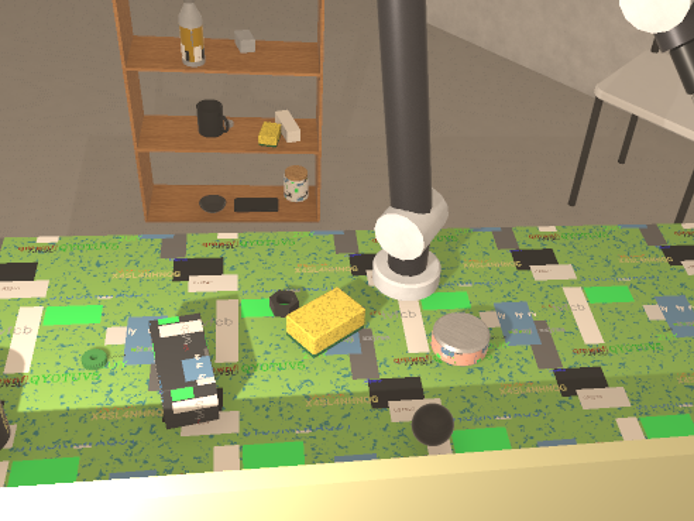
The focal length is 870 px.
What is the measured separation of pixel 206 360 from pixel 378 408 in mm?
240

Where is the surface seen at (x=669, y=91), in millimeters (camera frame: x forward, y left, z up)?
(2741, -1042, 550)

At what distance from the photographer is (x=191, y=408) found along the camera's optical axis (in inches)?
44.90

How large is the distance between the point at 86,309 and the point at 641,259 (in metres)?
0.901

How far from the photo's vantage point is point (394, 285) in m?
1.339

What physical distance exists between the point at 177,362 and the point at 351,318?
10.32 inches

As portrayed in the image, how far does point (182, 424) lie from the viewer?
45.49 inches

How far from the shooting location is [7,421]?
113.3 centimetres

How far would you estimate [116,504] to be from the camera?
2.261 ft

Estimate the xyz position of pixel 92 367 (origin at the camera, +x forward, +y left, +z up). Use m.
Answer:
(1.226, 0.345, -0.147)

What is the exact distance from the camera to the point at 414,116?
118.2 centimetres

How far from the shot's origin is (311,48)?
2644mm

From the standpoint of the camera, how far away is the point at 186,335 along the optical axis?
46.50 inches

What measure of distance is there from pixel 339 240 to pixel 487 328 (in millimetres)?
321

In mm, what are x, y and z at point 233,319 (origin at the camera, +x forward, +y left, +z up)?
(1313, 167, -89)

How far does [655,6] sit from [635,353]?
54.5 centimetres

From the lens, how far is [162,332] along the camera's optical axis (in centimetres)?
118.4
